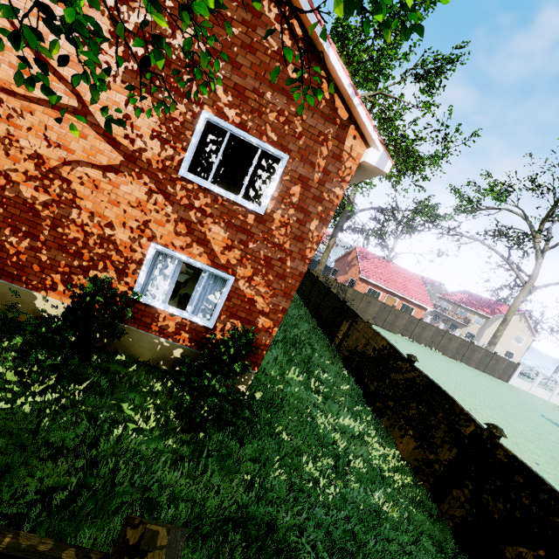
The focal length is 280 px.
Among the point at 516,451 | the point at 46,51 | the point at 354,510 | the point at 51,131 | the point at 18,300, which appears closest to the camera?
the point at 46,51

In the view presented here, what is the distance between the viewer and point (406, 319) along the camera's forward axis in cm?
2769

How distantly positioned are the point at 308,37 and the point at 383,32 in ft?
13.4

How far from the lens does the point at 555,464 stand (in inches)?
523

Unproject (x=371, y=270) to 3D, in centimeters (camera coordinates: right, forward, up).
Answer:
(1135, 3444, 113)

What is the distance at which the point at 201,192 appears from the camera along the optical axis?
617 cm

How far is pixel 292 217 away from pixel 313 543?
6.02 m

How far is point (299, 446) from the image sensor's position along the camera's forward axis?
21.4 ft

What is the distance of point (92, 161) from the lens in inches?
228

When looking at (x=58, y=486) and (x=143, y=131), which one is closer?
(x=58, y=486)

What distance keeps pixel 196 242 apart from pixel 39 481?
4.59 metres

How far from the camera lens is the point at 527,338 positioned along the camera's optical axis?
4853cm

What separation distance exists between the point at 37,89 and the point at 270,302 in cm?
634

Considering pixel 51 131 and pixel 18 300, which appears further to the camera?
pixel 18 300

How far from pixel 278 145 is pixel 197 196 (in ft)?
6.88

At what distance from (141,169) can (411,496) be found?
9548 mm

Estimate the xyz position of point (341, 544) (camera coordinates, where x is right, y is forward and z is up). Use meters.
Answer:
(1.05, 4.68, -4.44)

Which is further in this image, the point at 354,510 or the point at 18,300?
the point at 18,300

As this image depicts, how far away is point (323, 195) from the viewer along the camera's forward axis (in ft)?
21.2

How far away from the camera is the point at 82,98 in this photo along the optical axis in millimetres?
5539

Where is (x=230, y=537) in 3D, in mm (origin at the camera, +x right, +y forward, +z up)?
(-711, 4027, -3719)

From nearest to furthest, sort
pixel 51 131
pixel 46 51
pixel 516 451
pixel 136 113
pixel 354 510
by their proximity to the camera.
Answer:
pixel 46 51, pixel 136 113, pixel 354 510, pixel 51 131, pixel 516 451

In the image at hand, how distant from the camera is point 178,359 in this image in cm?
697
